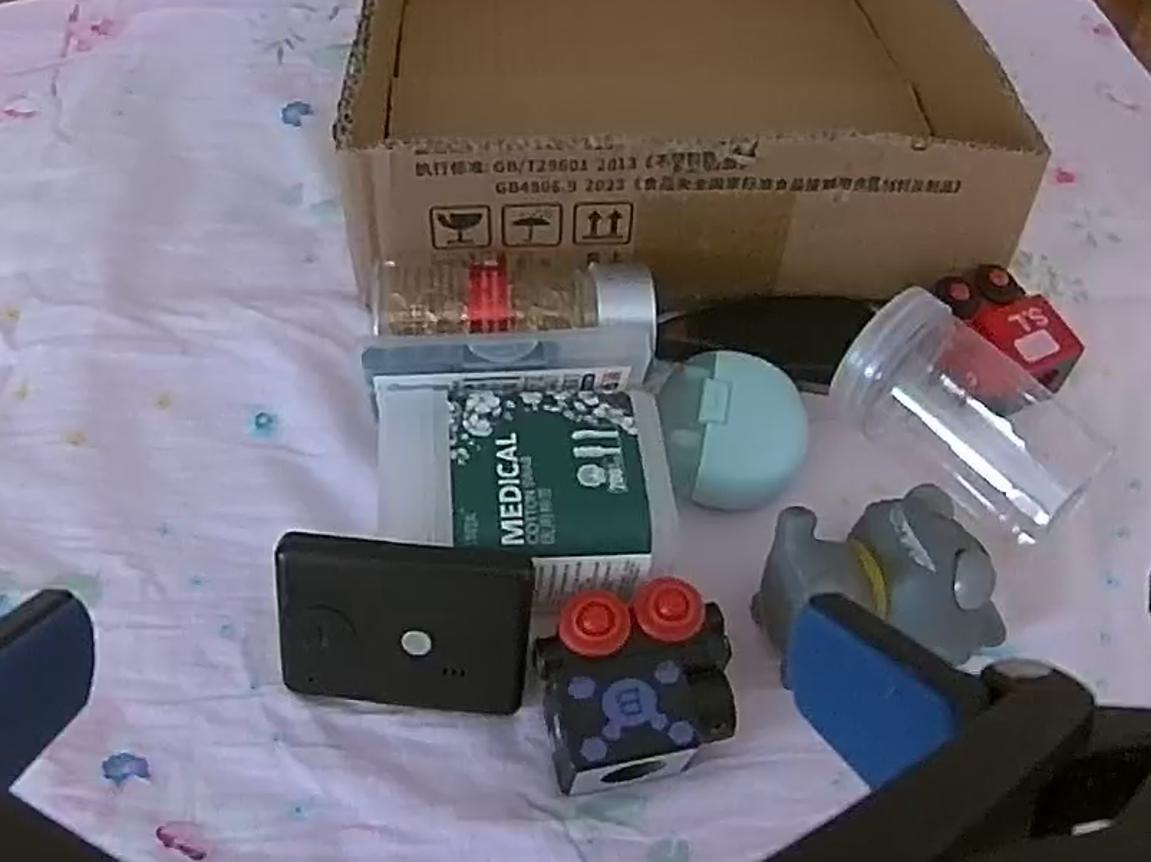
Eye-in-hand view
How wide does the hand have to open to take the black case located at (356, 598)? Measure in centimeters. roughly 6.6 centimeters
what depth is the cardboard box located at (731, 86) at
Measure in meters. The depth is 0.466 meters.
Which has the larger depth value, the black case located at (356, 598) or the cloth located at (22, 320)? It would be the cloth.
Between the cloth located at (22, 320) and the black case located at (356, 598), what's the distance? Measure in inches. Best guess: 7.8 inches.
